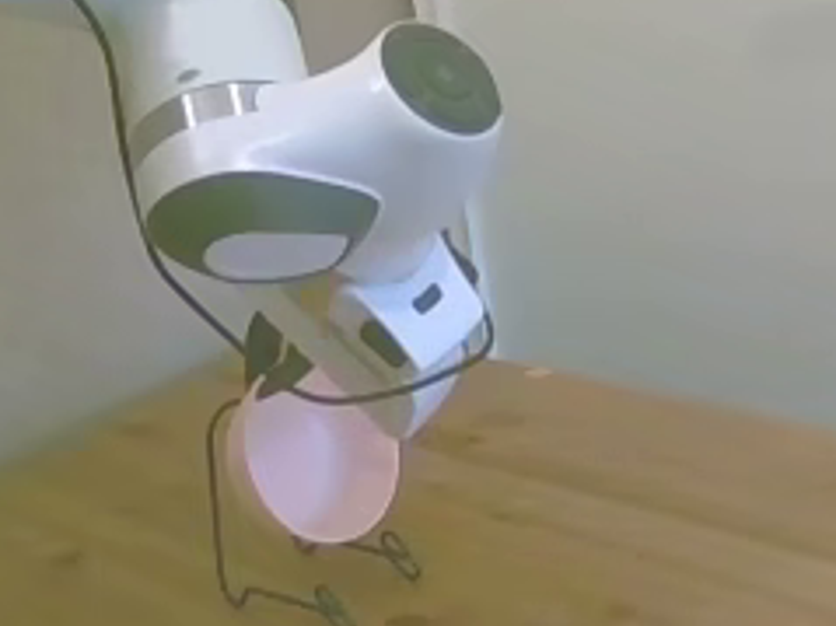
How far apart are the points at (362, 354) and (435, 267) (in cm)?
7.4
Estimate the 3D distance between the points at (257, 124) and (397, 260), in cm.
13.1
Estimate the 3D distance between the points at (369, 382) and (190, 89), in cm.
24.0
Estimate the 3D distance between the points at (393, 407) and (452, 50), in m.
0.240
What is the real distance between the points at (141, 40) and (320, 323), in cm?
21.8
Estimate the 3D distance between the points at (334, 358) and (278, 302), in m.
0.048
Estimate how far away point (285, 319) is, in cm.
82.9
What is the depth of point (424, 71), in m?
0.657
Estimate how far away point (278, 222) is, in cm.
63.7
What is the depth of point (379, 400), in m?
0.813
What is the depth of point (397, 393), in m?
0.798
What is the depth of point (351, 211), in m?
0.659
